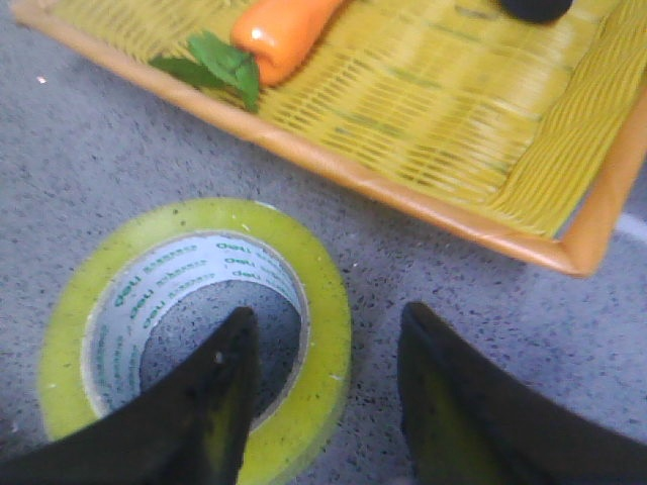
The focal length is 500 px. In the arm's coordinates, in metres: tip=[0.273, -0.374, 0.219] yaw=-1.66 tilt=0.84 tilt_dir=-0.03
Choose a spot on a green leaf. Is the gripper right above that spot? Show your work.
Green leaf: pixel (180, 68)
Going straight down, the gripper lands at: (326, 397)
Gap right in the image ~ -0.075 m
Gap up in the image ~ 0.155 m
Image right, in the arm's axes = (cos(yaw), sin(yaw)) = (cos(-1.66), sin(-1.66)) = (-0.089, -0.996)
Image up, in the arm's axes = (-sin(yaw), cos(yaw)) = (0.996, -0.089)
Move = gap right * image right + gap up * image up = -0.075 * (-0.089, -0.996) + 0.155 * (0.996, -0.089) = (0.161, 0.061) m
Target = tip + move = (0.273, -0.374) + (0.161, 0.061) = (0.434, -0.313) m
Distance to move = sqrt(0.161**2 + 0.061**2) = 0.172 m
Lined up (within 0.02 m)? 0.172 >= 0.02, so no
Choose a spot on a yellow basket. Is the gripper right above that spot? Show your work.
Yellow basket: pixel (492, 125)
Going straight down, the gripper lands at: (326, 397)
Gap right in the image ~ 0.084 m
Gap up in the image ~ 0.144 m
Image right, in the arm's axes = (cos(yaw), sin(yaw)) = (cos(-1.66), sin(-1.66)) = (-0.089, -0.996)
Image up, in the arm's axes = (-sin(yaw), cos(yaw)) = (0.996, -0.089)
Move = gap right * image right + gap up * image up = 0.084 * (-0.089, -0.996) + 0.144 * (0.996, -0.089) = (0.136, -0.096) m
Target = tip + move = (0.273, -0.374) + (0.136, -0.096) = (0.409, -0.470) m
Distance to move = sqrt(0.136**2 + (-0.096)**2) = 0.166 m
Lined up (within 0.02 m)? 0.166 >= 0.02, so no
